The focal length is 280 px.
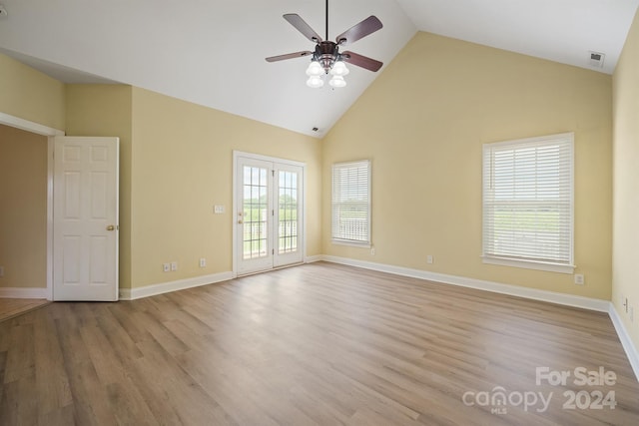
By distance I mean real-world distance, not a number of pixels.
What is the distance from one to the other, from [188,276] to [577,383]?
473 centimetres

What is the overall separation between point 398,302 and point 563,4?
3.54m

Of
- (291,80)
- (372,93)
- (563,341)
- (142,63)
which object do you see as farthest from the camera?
(372,93)

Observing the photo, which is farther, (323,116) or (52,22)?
(323,116)

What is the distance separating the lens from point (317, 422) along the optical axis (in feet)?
5.56

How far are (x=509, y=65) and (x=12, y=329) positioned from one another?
22.9ft

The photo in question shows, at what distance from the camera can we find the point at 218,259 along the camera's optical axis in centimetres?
495

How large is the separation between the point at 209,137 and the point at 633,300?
554 centimetres

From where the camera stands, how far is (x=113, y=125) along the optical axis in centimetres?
396

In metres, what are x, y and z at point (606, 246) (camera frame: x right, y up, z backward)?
(3.52, -0.42, -3.47)

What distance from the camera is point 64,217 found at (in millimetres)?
3791

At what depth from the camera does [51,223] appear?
12.4ft

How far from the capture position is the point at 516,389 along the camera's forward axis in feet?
6.60

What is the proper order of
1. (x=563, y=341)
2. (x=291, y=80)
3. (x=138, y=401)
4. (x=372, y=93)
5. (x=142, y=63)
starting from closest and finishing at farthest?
(x=138, y=401)
(x=563, y=341)
(x=142, y=63)
(x=291, y=80)
(x=372, y=93)

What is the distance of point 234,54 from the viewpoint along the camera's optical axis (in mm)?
4047

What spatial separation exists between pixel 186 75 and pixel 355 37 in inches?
105

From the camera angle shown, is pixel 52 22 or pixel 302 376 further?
pixel 52 22

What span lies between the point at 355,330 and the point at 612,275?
3.23m

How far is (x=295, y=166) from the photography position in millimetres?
6188

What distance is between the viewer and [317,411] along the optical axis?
70.5 inches

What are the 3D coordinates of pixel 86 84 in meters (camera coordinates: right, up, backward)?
(-3.22, 1.78, -3.90)

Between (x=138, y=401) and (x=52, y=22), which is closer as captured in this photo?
(x=138, y=401)

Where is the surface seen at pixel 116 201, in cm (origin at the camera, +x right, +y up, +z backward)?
(-276, 16, -384)
